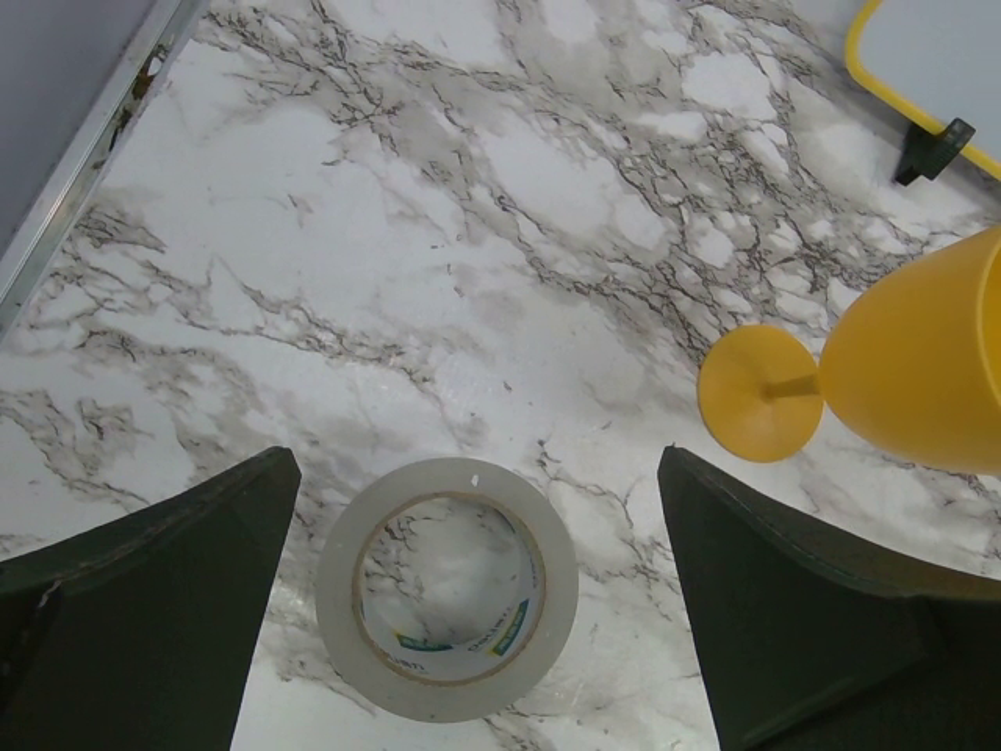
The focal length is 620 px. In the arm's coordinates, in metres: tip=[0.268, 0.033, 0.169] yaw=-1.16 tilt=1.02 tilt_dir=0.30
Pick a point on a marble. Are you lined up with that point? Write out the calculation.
Marble: at (394, 233)
Going straight down, the gripper lands at: (444, 465)
Error right in the image ≈ -0.024 m
Error up in the image ≈ 0.117 m
Image right, in the arm's axes = (cos(yaw), sin(yaw)) = (cos(-1.16), sin(-1.16)) = (0.399, -0.917)
Image up, in the arm's axes = (-sin(yaw), cos(yaw)) = (0.917, 0.399)
Move = error right * image right + error up * image up = -0.024 * (0.399, -0.917) + 0.117 * (0.917, 0.399) = (0.098, 0.069) m
New position = tip + move = (0.268, 0.033) + (0.098, 0.069) = (0.366, 0.102) m
Length of the move = sqrt(0.098^2 + 0.069^2) = 0.120 m
Lined up (within 0.02 m)? 0.120 >= 0.02, so no
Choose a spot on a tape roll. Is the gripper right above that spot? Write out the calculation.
Tape roll: at (415, 679)
Going straight down, the gripper lands at: (444, 465)
Error right in the image ≈ -0.012 m
Error up in the image ≈ -0.087 m
Image right, in the arm's axes = (cos(yaw), sin(yaw)) = (cos(-1.16), sin(-1.16)) = (0.399, -0.917)
Image up, in the arm's axes = (-sin(yaw), cos(yaw)) = (0.917, 0.399)
Move = error right * image right + error up * image up = -0.012 * (0.399, -0.917) + (-0.087) * (0.917, 0.399) = (-0.085, -0.024) m
New position = tip + move = (0.268, 0.033) + (-0.085, -0.024) = (0.183, 0.009) m
Length of the move = sqrt((-0.085)^2 + (-0.024)^2) = 0.088 m
Lined up (within 0.02 m)? 0.088 >= 0.02, so no
